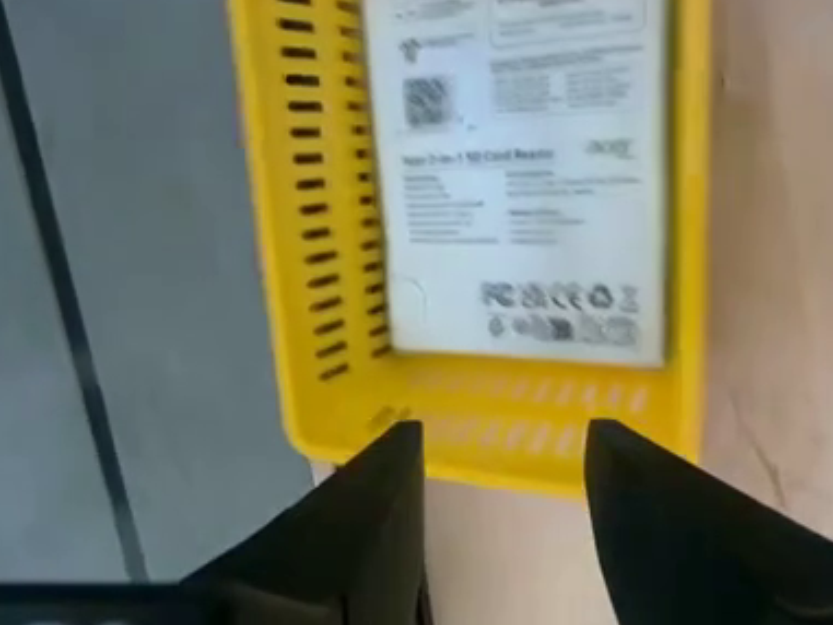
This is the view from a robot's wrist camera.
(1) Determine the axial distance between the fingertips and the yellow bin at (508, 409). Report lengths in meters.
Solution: 0.080
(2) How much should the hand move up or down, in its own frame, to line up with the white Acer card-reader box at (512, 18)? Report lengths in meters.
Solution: 0.068 up
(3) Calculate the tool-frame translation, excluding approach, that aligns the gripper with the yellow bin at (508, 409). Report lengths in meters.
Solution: 0.007 right, 0.032 down
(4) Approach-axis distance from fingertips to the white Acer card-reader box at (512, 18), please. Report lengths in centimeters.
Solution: 9.5
